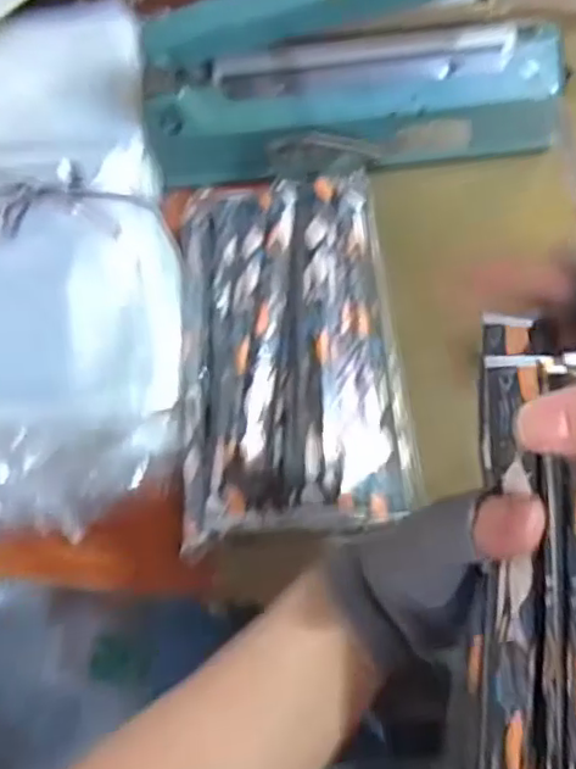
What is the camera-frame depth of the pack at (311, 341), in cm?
49.4
